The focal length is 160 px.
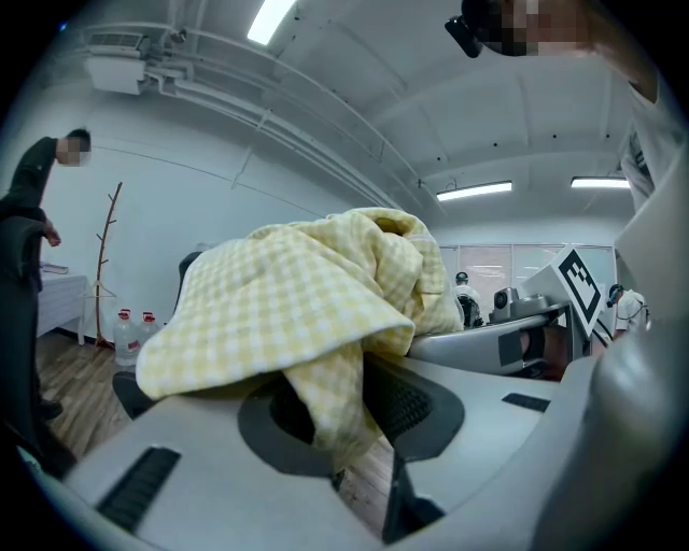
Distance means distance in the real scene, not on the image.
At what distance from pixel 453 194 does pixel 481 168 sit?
2.615ft

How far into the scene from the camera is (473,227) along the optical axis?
2.748 meters

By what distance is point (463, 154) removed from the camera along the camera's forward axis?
6.757 feet

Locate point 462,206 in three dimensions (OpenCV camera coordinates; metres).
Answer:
(2.545, -1.467, 2.929)

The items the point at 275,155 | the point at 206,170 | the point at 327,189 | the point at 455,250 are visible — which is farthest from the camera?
the point at 455,250

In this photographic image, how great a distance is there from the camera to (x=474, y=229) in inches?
107.45

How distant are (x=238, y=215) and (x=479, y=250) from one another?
13.056 ft

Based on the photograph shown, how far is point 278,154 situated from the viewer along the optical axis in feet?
6.026

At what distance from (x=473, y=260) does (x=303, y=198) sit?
10.655ft

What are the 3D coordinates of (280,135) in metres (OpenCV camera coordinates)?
(-0.716, -1.552, 1.423)

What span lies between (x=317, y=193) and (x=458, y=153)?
253.7 cm

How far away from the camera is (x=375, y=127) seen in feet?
6.599

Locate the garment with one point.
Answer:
(290, 301)

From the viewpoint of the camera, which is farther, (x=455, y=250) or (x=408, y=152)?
(x=455, y=250)

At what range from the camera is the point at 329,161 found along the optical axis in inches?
73.47

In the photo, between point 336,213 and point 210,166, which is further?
point 336,213

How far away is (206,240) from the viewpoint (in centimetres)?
141.2

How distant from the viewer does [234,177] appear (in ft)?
5.000
